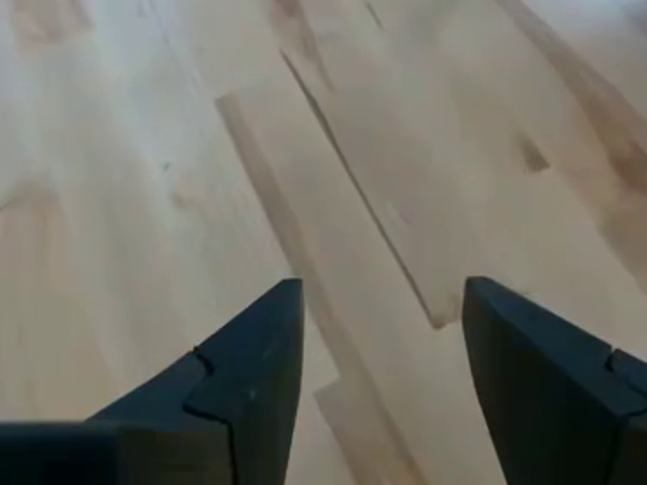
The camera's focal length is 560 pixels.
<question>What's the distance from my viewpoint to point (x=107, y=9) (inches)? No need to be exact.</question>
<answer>13</answer>
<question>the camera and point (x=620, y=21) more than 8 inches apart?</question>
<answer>Yes.</answer>
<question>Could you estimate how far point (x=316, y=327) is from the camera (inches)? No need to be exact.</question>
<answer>10</answer>
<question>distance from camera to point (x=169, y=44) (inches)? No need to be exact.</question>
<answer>12</answer>
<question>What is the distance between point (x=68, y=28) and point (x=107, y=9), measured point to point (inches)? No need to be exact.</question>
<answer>1</answer>
